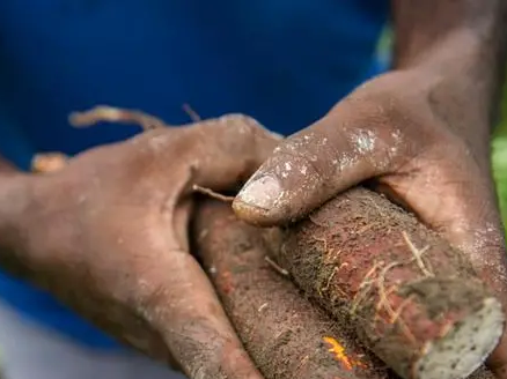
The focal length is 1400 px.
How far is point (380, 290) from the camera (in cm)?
60.6
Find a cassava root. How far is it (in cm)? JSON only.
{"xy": [392, 287], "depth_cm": 60.3}
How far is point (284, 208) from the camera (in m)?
0.63
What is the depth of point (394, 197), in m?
0.66
